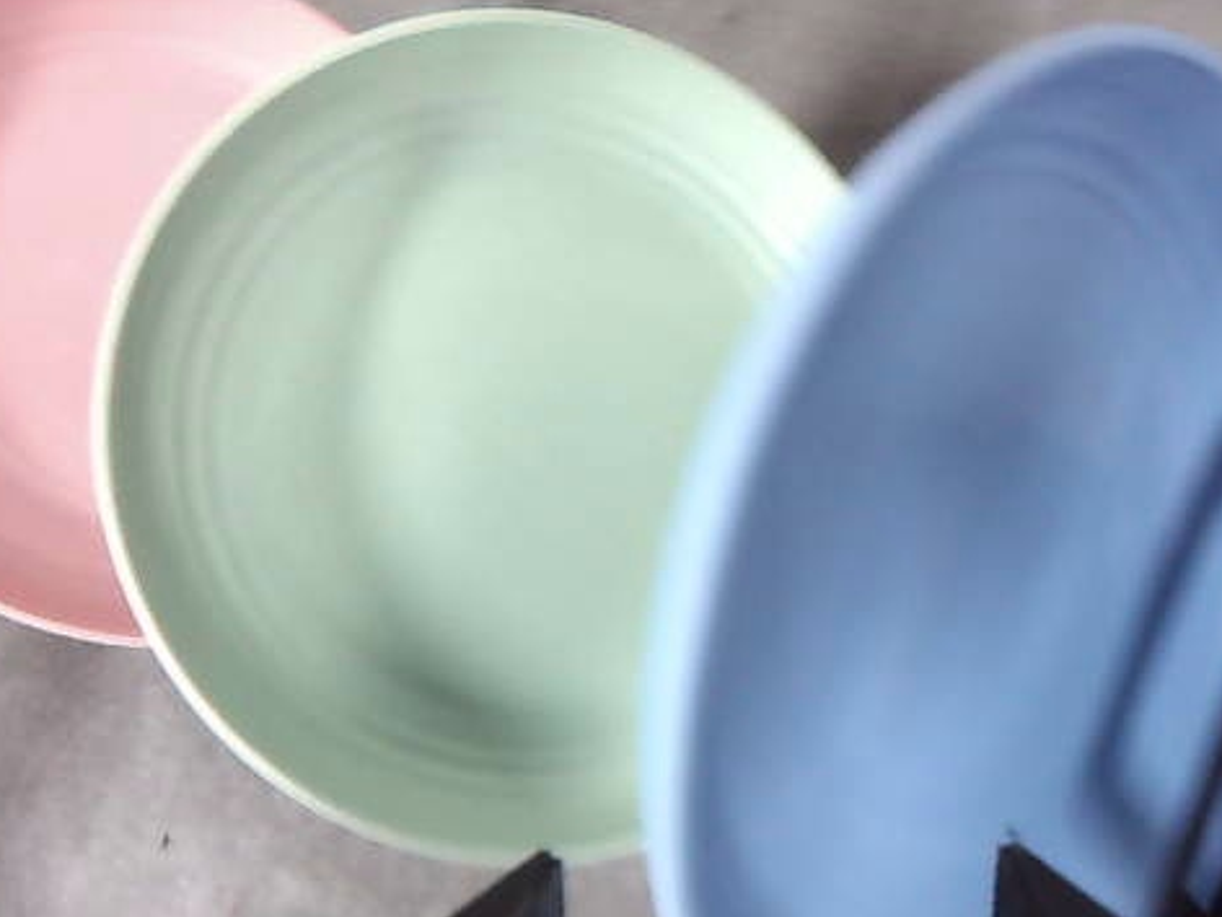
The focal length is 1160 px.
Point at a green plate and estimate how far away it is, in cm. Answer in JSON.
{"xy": [415, 433], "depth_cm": 29.6}
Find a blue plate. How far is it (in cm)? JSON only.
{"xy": [1010, 612], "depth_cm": 23.9}
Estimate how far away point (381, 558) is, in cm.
29.5
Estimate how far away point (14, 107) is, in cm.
34.9
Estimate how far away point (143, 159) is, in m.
0.358
